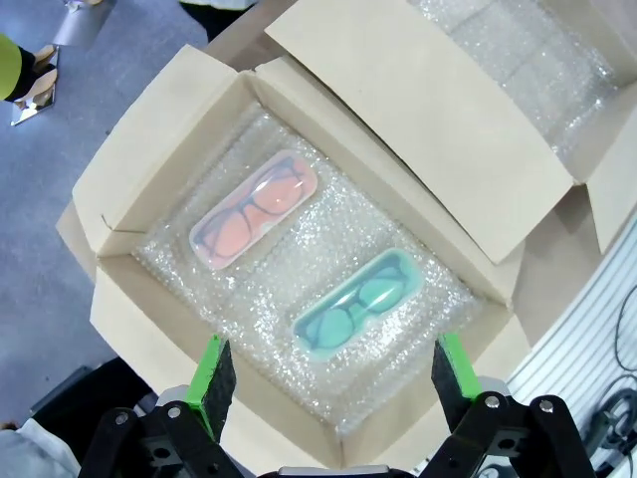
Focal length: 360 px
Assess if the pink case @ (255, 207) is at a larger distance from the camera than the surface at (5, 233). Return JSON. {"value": false}
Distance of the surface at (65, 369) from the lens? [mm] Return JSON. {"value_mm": 1417}
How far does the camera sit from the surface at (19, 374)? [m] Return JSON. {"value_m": 1.424}
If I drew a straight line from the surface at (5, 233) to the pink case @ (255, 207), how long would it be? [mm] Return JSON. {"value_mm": 1878}
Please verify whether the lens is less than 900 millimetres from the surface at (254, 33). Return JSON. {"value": true}
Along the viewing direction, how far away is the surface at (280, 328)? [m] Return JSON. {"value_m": 0.413}
